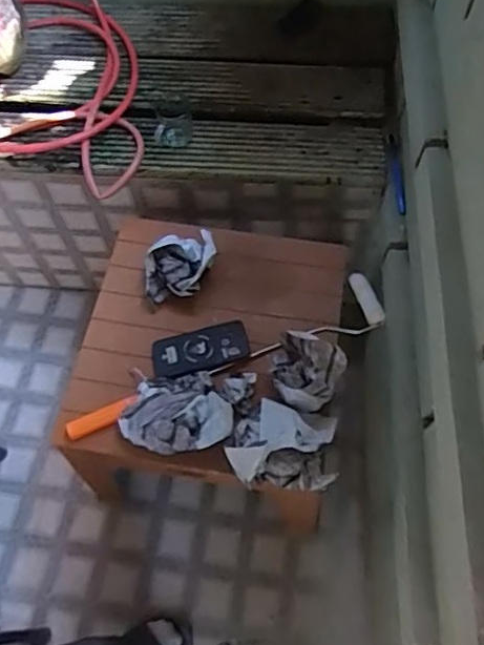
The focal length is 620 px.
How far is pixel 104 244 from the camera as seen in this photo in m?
1.470

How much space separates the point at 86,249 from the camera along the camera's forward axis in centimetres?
149.1

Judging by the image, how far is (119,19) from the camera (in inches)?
54.77

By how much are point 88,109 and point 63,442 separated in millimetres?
664

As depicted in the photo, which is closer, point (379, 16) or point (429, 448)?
point (429, 448)

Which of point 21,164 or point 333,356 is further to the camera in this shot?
point 21,164

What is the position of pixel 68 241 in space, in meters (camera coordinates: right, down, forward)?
(-0.411, -0.196, 1.468)

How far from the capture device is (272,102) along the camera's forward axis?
129.0 cm

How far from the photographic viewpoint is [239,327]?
1.142 m

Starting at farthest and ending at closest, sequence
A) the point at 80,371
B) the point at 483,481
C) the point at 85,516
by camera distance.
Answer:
the point at 85,516
the point at 80,371
the point at 483,481

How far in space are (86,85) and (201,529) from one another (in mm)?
1024

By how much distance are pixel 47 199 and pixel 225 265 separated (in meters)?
0.417

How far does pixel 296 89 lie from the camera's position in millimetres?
1301

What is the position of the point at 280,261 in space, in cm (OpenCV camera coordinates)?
(7.7, -12.3, 121.7)

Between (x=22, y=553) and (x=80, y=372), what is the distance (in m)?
0.549

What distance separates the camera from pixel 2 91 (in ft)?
4.283

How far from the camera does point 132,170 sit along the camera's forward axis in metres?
1.198

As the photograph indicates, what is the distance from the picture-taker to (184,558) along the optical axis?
1.459 m

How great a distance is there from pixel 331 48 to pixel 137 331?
76.2cm

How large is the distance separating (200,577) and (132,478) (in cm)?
26.0

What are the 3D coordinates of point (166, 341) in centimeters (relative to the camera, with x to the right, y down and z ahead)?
(-13.6, 3.1, 114.4)

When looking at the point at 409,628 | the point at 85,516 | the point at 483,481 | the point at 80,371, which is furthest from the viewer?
the point at 85,516
